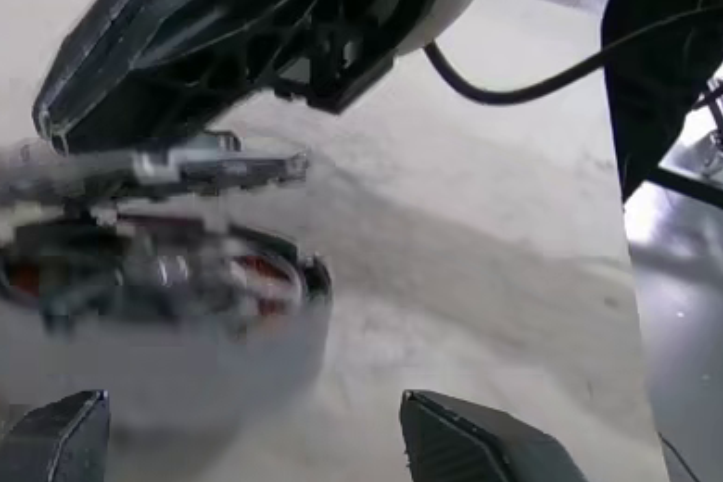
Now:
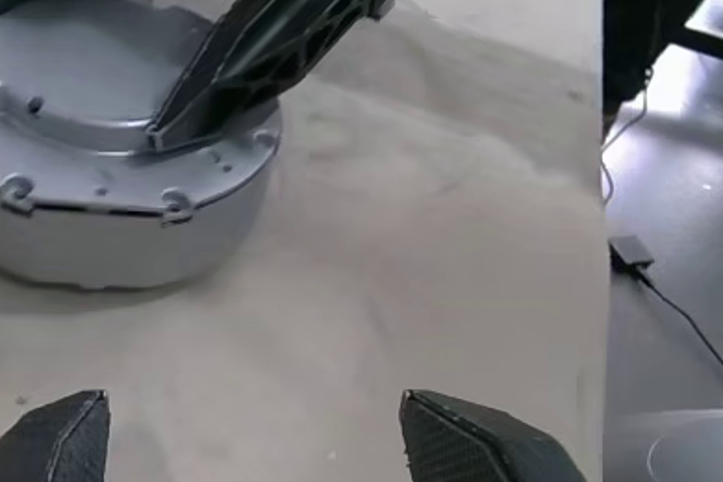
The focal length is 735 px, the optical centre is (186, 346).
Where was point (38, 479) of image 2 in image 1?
on the gripper
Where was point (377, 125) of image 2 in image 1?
[429, 337]
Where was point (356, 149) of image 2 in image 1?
[412, 365]
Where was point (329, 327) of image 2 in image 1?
out of view
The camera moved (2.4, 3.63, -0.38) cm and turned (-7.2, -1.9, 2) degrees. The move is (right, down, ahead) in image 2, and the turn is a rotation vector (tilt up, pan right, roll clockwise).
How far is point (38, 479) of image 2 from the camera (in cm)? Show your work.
Match in image 1: it moves with the camera, so can't triangulate
Depth by eye ≈ 7.4 cm
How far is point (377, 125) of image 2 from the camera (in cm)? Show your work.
Match in image 1: (429, 337)
Lens distortion: small
Without the rotation = (429, 337) rotated by (7.2, 1.9, -2) degrees = (457, 234)
Shift in y = 234 − 125 = 109 px
Pixels from centre = 234 − 346 = -112 px
Depth = (focal length × move down − pixels from centre × move ahead) / shift = (735 × 3.63 − (-112) × (-0.38)) / 109 = (2668.05 − 42.56) / 109 = 2625.49 / 109 = 24.1 cm
